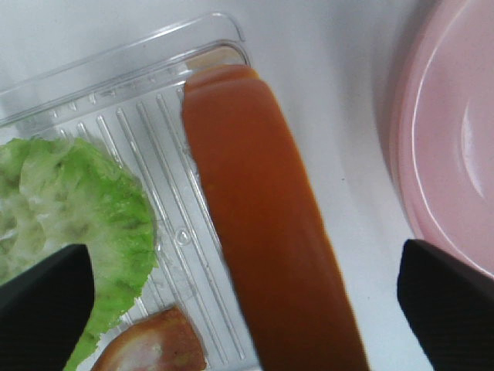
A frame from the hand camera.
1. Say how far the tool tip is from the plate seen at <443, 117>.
13.2 centimetres
